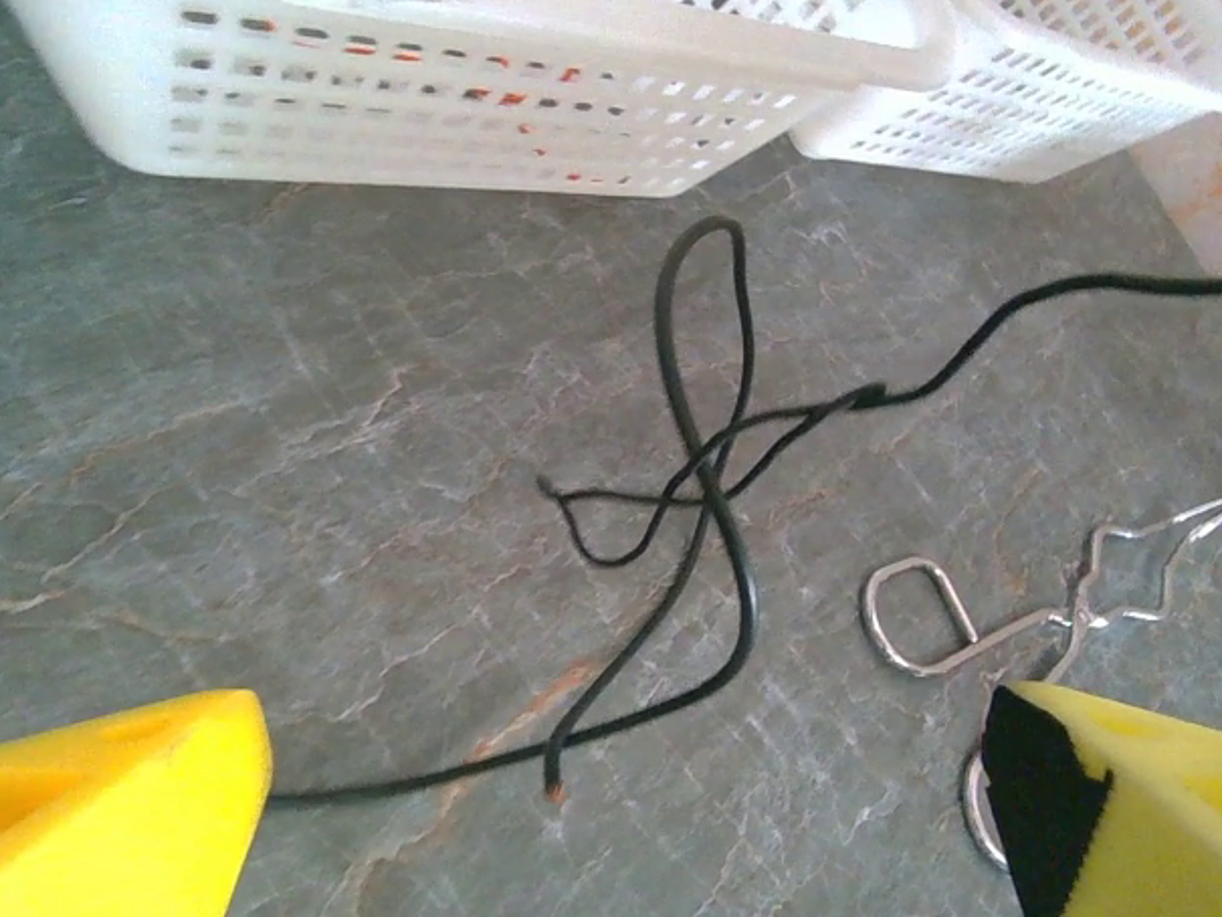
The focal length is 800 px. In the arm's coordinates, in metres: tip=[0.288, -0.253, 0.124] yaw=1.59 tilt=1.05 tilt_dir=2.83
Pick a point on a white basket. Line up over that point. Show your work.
White basket: at (481, 112)
Spot straight below the gripper: (390, 797)
Offset right in the picture ≈ -0.012 m (measured in the arm's xy plane; from this camera angle, the point appears right of the landing spot)
Offset up in the picture ≈ 0.157 m
Picture right, in the arm's axes = (cos(yaw), sin(yaw)) = (cos(1.59), sin(1.59)) = (-0.019, 1.000)
Picture up, in the arm's axes = (-sin(yaw), cos(yaw)) = (-1.000, -0.019)
Move = offset right * picture right + offset up * picture up = -0.012 * (-0.019, 1.000) + 0.157 * (-1.000, -0.019) = (-0.157, -0.015) m
Goal = tip + move = (0.288, -0.253) + (-0.157, -0.015) = (0.131, -0.268) m
Distance to move = sqrt((-0.157)^2 + (-0.015)^2) = 0.158 m
Already lined up (within 0.02 m)? 0.158 >= 0.02, so no
